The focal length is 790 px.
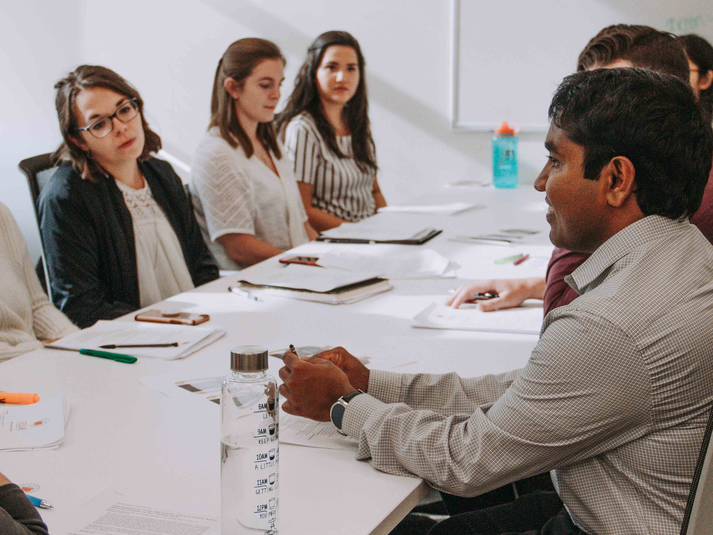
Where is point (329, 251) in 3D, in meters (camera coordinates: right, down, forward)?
(-0.08, -0.05, 2.46)

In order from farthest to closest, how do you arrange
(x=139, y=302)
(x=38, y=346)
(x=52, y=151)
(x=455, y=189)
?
(x=455, y=189)
(x=52, y=151)
(x=139, y=302)
(x=38, y=346)

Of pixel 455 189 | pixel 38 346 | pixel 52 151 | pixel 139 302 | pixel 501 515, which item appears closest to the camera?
pixel 501 515

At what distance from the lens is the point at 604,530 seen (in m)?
0.98

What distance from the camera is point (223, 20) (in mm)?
4645

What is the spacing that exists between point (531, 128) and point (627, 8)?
75 cm

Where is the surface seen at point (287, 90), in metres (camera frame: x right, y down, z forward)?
(-0.40, -1.04, 4.64)

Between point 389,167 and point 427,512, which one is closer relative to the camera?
point 427,512

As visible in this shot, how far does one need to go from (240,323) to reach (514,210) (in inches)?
73.1

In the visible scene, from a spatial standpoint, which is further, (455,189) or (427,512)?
(455,189)

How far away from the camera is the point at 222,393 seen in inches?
33.0

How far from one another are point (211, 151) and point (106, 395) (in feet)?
5.55

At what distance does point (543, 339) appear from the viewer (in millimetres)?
983

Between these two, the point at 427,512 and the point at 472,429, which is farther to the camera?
the point at 427,512

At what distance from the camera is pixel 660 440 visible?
95 cm

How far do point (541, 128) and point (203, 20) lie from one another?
2.06 meters

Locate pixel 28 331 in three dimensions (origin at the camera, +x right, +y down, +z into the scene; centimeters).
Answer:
(-82, 16, 201)

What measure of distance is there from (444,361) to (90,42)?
4089mm

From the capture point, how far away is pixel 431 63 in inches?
171

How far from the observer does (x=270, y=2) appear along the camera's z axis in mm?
4563

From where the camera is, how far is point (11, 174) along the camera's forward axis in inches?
186

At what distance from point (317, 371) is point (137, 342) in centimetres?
54

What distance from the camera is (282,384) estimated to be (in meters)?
1.22
